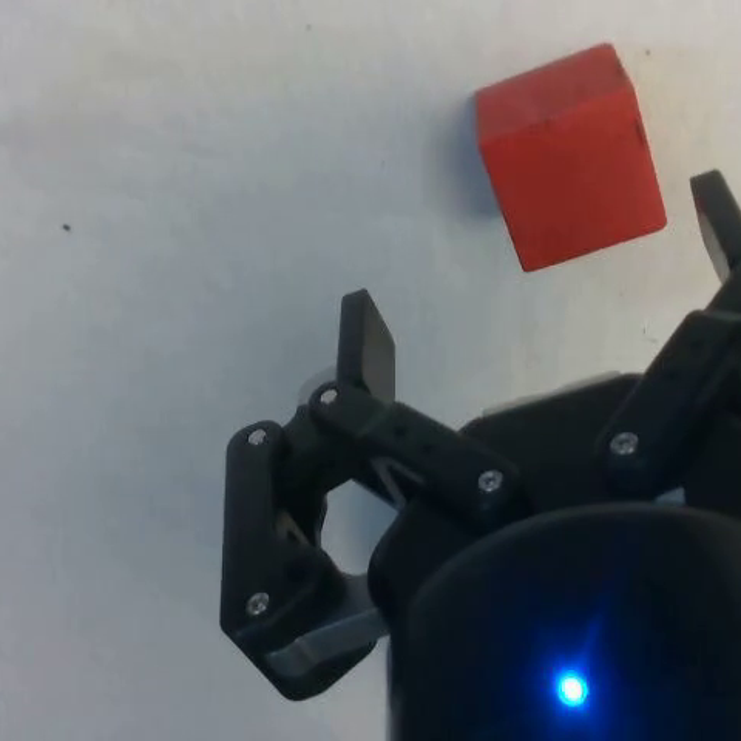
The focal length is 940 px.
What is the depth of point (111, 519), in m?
0.451
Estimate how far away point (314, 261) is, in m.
0.368
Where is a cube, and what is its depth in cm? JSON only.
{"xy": [562, 138], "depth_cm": 28.4}
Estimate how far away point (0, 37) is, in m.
0.325
